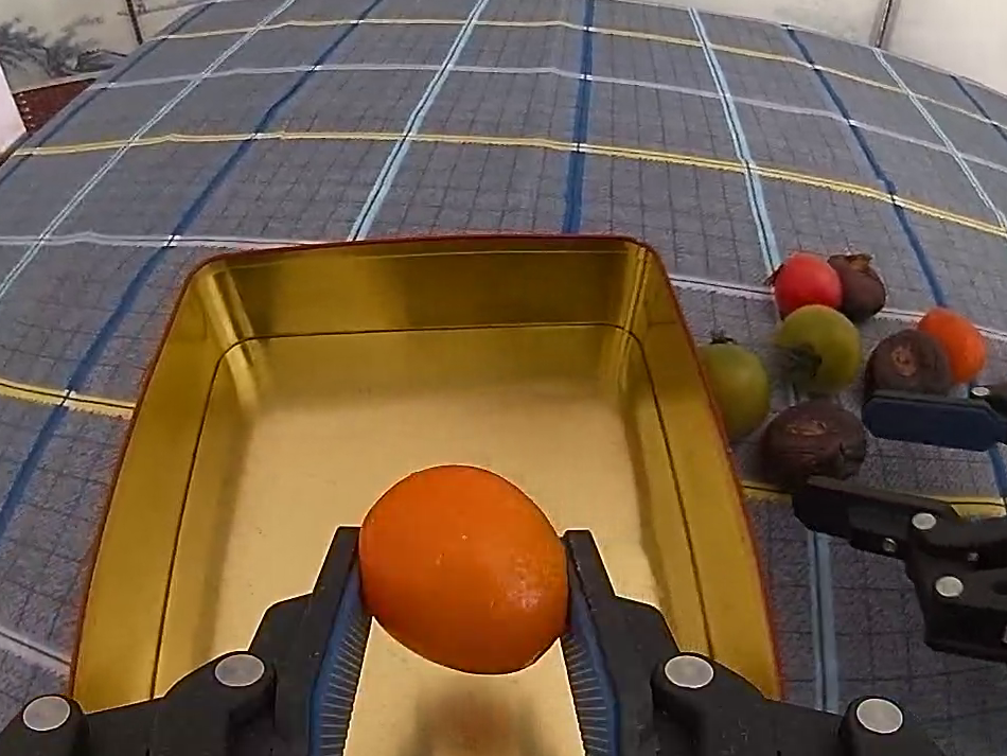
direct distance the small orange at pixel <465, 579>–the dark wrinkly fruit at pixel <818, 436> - 16 cm.
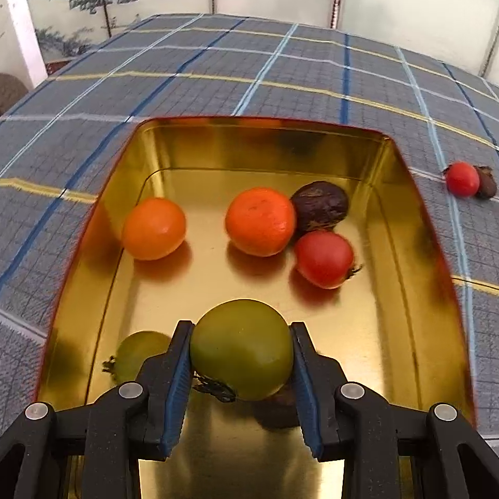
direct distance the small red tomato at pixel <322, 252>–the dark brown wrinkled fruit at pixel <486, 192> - 19 cm.
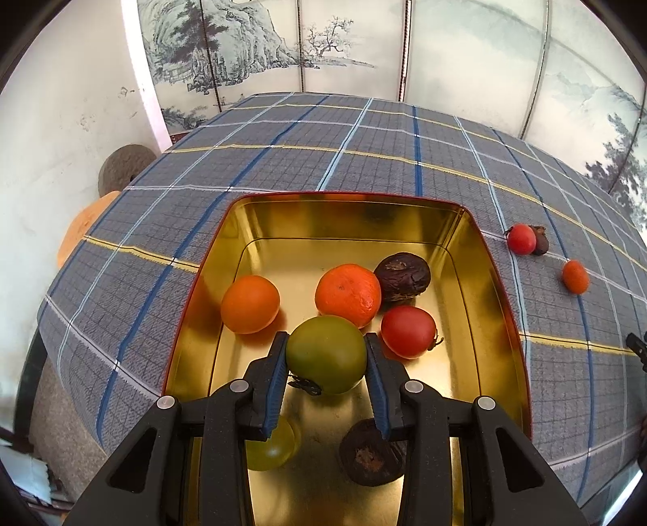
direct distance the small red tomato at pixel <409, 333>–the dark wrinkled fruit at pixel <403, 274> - 4 cm.
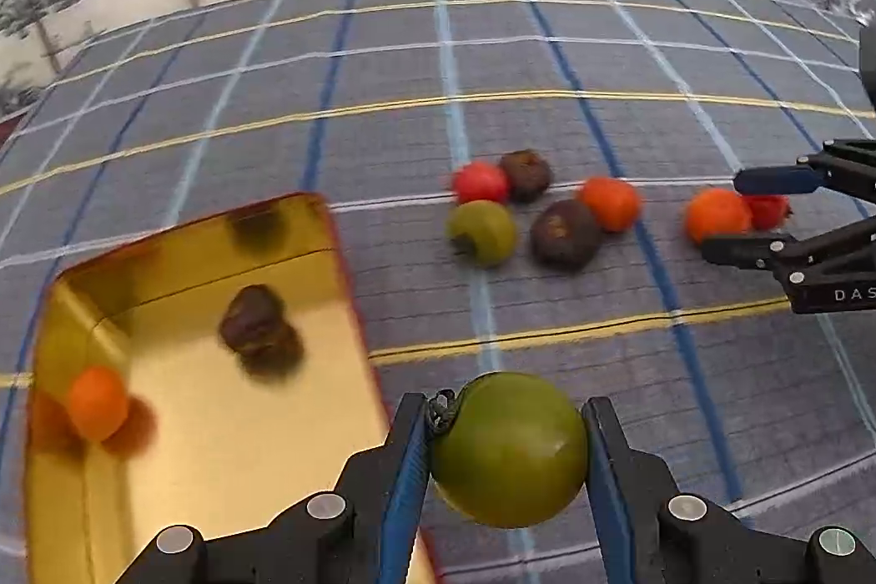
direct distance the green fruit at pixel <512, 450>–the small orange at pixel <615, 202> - 20 cm.
